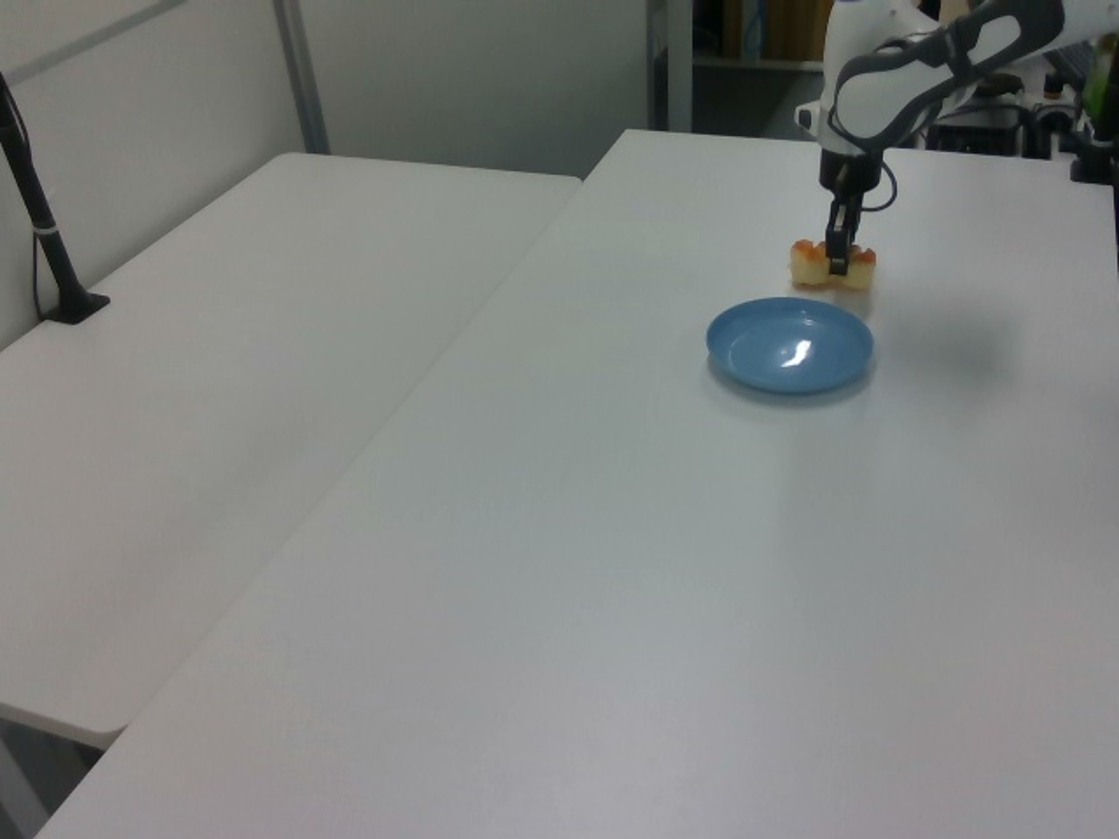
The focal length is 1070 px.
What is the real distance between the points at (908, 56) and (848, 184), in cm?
24.0
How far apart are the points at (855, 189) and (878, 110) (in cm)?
20.0
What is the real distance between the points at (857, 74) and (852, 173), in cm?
19.1
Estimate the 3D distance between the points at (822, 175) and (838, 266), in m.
0.130
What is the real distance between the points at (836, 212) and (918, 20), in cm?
24.4
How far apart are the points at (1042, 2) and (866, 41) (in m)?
0.240
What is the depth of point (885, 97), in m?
1.104
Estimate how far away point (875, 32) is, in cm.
118.6
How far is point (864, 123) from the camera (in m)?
1.129
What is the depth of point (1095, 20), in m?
0.979
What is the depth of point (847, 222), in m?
1.340
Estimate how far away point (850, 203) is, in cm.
131.9
